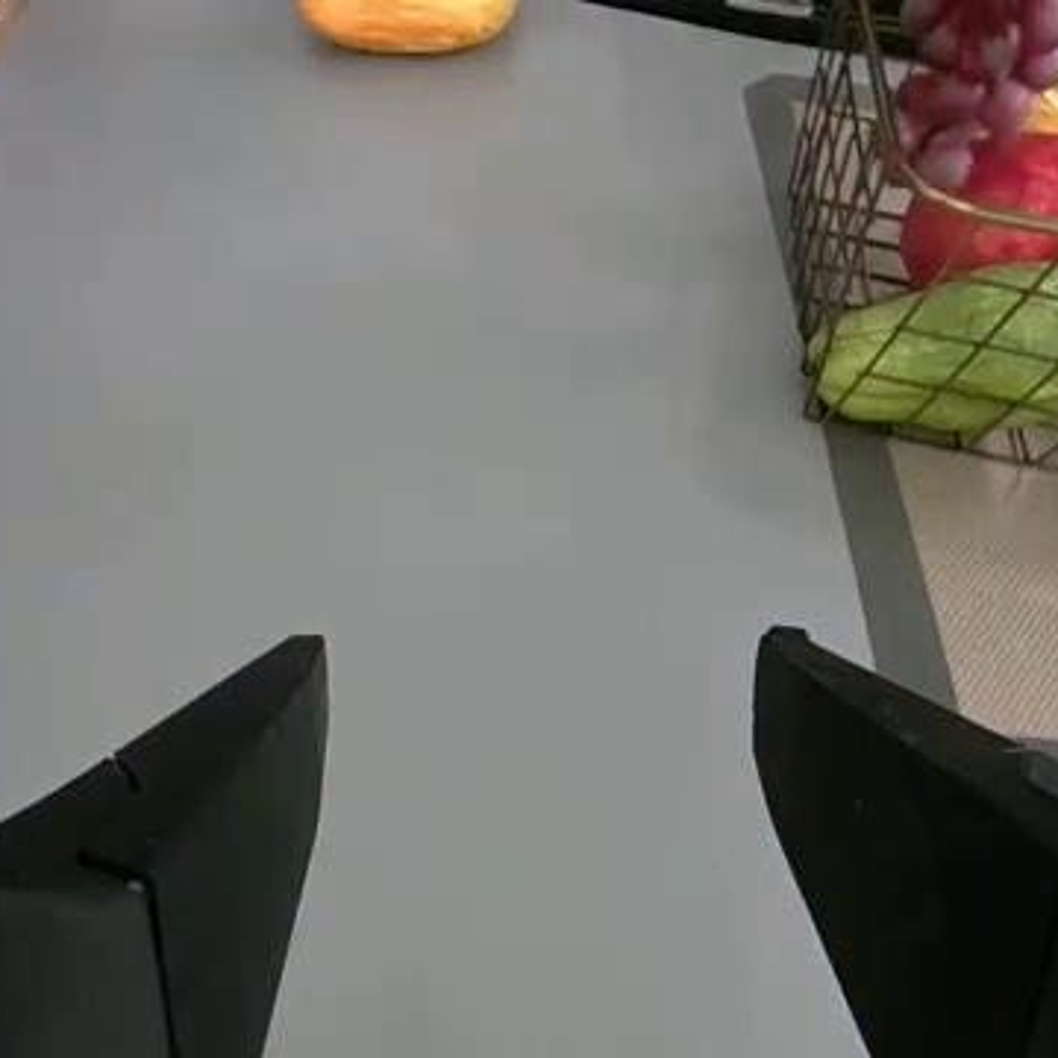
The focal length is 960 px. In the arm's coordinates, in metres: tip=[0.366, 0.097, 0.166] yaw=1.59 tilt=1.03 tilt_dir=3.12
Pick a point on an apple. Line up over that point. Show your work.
Apple: pixel (1041, 174)
Going straight down, the gripper lands at: (465, 1006)
Gap right in the picture ≈ 0.209 m
Gap up in the picture ≈ 0.269 m
Picture right, in the arm's axes = (cos(yaw), sin(yaw)) = (cos(1.59), sin(1.59)) = (-0.019, 1.000)
Picture up, in the arm's axes = (-sin(yaw), cos(yaw)) = (-1.000, -0.019)
Move = gap right × picture right + gap up × picture up = 0.209 × (-0.019, 1.000) + 0.269 × (-1.000, -0.019) = (-0.273, 0.204) m
Target = tip + move = (0.366, 0.097) + (-0.273, 0.204) = (0.093, 0.301) m
Length of the move = √((-0.273)² + 0.204²) = 0.341 m
Lined up before the move (within 0.02 m)? 0.341 ≥ 0.02, so no
